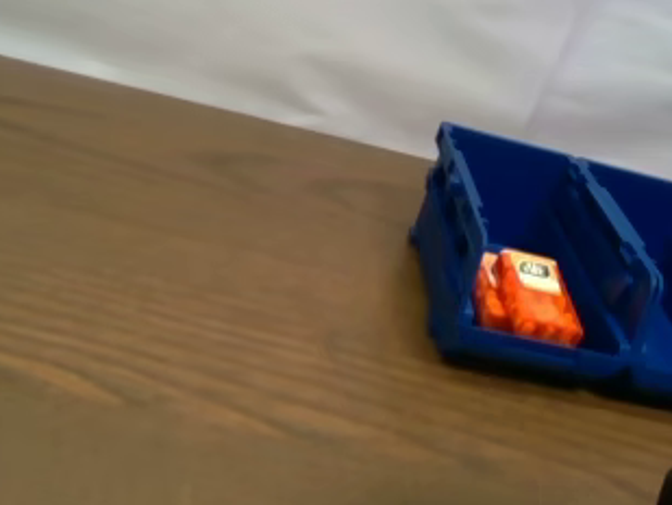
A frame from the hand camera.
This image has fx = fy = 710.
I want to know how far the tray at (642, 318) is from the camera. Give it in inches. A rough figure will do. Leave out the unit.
15

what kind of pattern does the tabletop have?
streaky wood grain

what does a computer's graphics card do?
it handles the work of drawing images and video for the screen.

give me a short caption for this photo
small orange packs sitting in a blue plastic bin on a wooden table.

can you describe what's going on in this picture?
a brown wooden surface takes up most of the view, with a pale, slightly creased backdrop behind it. on the right there are blue plastic bins side by side, and the left one holds small orange packs with whitish labels. the rest of the surface is mostly empty.

